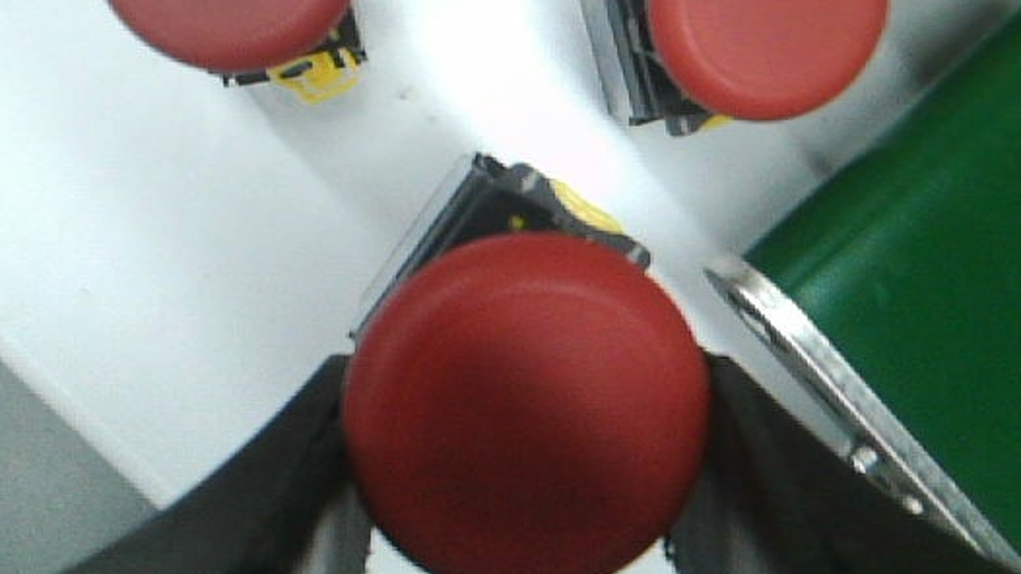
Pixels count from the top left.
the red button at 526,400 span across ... 0.040 m
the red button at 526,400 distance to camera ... 0.103 m
